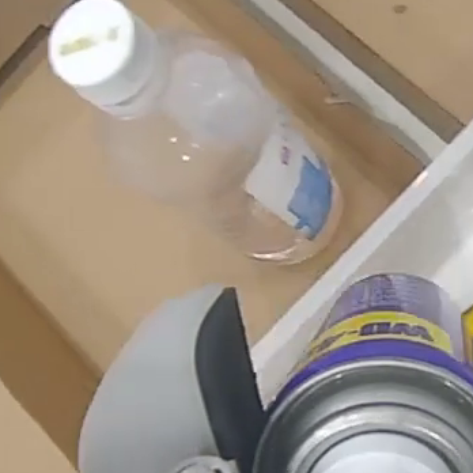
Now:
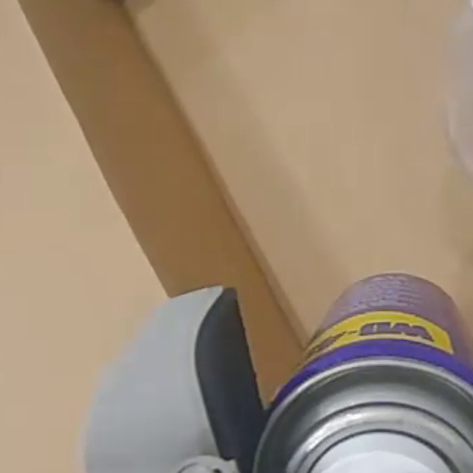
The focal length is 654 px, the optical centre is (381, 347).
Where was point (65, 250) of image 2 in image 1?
out of view
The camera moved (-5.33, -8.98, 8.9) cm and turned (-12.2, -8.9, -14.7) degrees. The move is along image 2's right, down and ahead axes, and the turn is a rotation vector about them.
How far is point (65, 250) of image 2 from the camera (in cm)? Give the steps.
In image 1: out of view, so can't triangulate
Depth ≈ 28.0 cm
